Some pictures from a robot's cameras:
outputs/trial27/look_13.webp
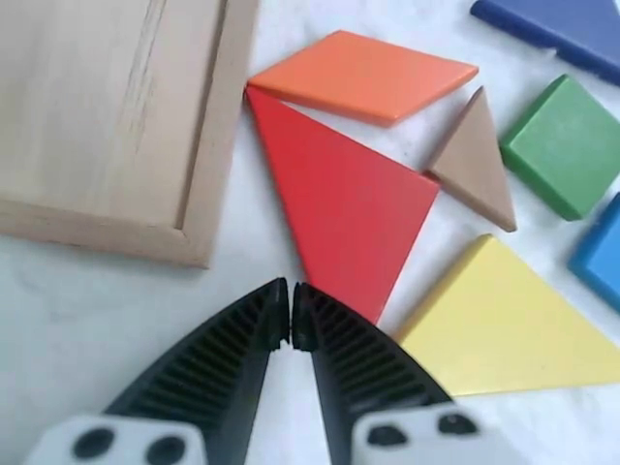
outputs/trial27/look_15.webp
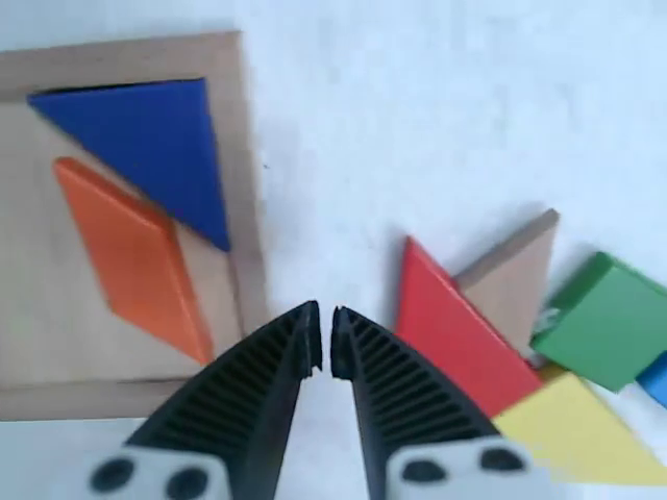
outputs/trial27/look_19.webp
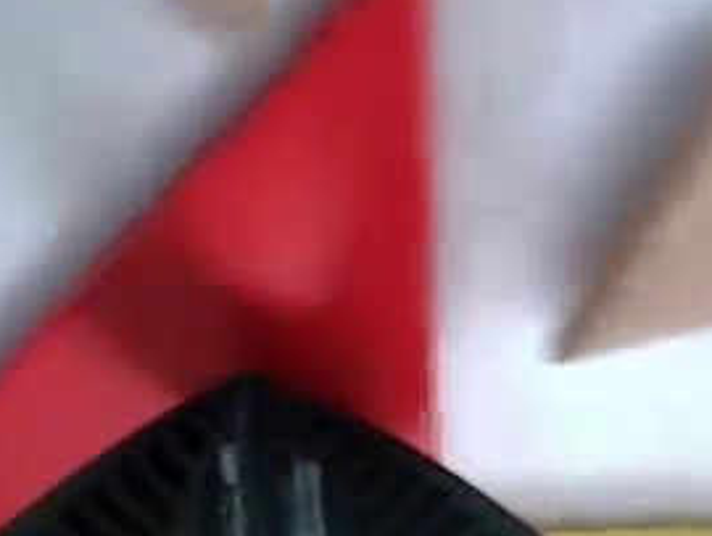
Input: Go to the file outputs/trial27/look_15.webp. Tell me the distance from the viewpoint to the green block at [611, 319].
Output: 14.0 cm.
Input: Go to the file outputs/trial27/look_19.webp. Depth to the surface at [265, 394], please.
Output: 12.2 cm.
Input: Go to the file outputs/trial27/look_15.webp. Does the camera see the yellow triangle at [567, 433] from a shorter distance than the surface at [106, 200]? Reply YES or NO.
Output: NO.
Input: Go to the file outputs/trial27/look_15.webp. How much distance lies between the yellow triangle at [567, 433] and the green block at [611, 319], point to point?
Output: 4.7 cm.
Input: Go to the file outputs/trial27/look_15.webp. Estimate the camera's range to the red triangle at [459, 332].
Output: 14.4 cm.
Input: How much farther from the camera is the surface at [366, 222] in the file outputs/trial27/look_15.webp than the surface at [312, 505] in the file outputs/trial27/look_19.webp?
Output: 2.6 cm.
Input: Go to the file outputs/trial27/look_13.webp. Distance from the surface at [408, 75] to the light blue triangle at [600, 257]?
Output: 9.8 cm.
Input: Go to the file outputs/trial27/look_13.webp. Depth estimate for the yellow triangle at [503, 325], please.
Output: 15.5 cm.
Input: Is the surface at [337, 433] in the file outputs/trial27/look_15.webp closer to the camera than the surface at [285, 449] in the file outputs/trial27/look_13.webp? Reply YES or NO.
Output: NO.
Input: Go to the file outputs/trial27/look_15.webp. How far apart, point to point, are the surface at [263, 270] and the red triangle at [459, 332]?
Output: 6.3 cm.
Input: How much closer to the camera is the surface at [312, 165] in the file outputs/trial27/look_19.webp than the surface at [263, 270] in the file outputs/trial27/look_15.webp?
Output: 3.2 cm.
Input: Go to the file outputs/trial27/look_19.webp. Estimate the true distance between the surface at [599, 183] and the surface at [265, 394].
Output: 4.0 cm.
